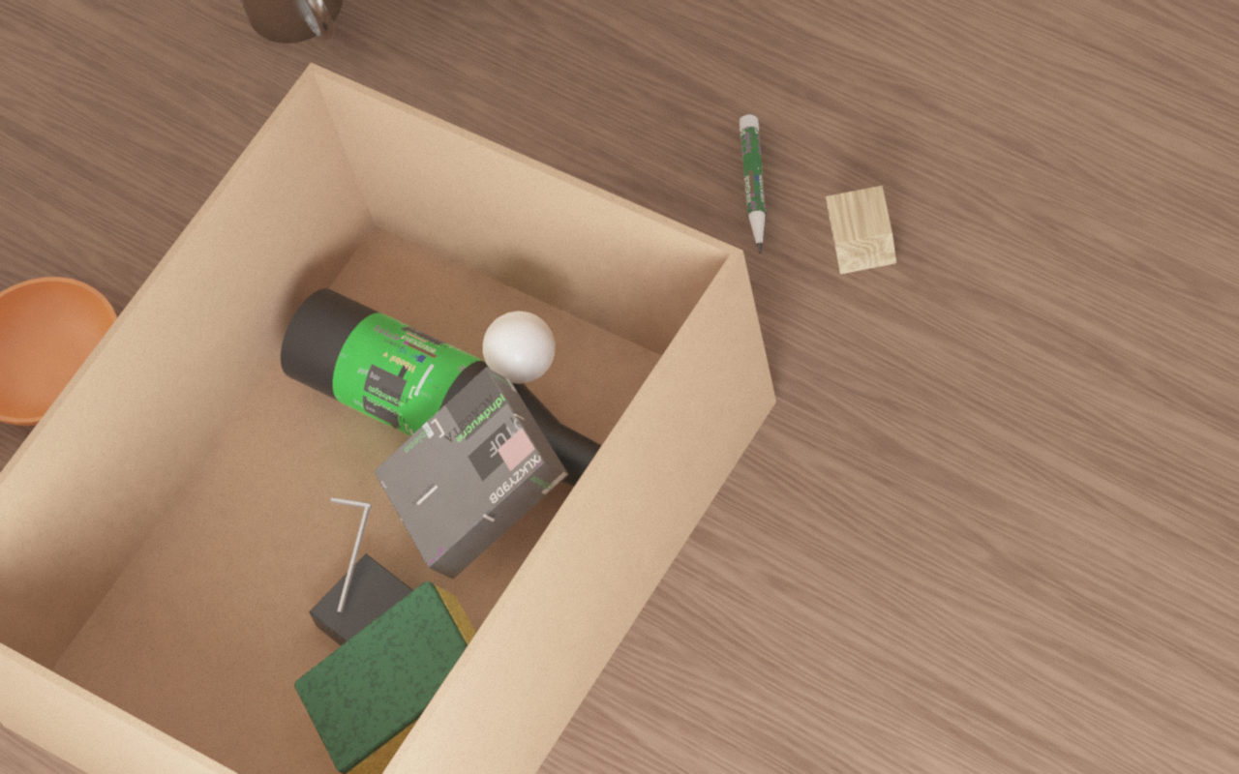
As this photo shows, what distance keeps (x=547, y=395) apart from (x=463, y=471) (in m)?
0.127

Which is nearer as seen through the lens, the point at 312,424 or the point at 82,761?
the point at 82,761

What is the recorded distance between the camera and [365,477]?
1.874 metres

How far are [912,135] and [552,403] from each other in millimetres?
289

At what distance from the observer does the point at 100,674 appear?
1.834 meters

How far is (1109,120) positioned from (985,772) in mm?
446

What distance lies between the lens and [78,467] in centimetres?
177.6

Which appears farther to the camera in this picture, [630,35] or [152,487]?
[630,35]

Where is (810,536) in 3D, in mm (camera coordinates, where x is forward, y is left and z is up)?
(1810, -112, -88)

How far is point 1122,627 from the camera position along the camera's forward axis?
5.744 ft

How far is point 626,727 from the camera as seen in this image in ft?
5.797

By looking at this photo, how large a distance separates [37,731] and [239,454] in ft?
0.720

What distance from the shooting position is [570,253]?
183.5 cm

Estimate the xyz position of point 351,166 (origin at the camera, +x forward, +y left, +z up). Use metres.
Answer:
(1.910, 0.166, 0.137)

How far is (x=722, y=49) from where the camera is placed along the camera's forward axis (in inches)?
78.68

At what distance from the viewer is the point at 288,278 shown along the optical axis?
1898 millimetres

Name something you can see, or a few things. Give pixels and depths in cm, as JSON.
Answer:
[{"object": "ball", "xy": [519, 346], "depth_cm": 180.3}, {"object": "bowl", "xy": [45, 342], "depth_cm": 196.0}]

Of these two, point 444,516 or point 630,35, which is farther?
point 630,35
